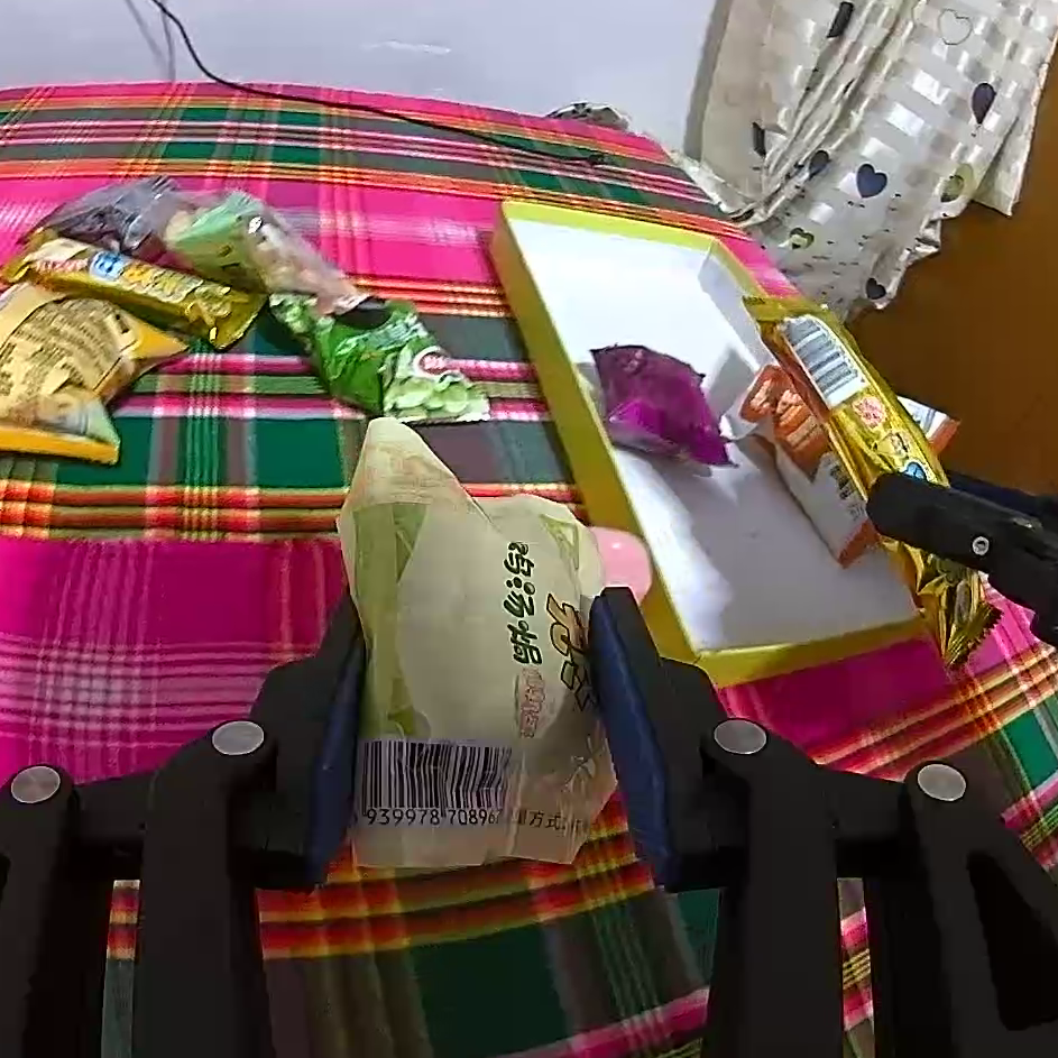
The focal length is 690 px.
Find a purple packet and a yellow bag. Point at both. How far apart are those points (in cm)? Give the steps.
Purple packet: at (655, 411), depth ≈ 27.3 cm
Yellow bag: at (20, 375), depth ≈ 18.4 cm
Offset in the image plane ≈ 21.7 cm
Depth offset = 27.3 - 18.4 = 8.9 cm
Total distance = √(offset in the image plane² + depth offset²) = √(21.7² + 8.9²) = 23.5 cm
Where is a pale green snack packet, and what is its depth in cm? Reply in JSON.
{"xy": [481, 729], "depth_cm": 9.2}
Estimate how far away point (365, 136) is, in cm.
49.6
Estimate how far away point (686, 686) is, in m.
0.09
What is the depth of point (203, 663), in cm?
18.7
